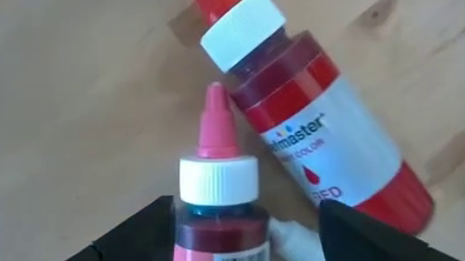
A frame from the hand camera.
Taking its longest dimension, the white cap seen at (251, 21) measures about one inch.
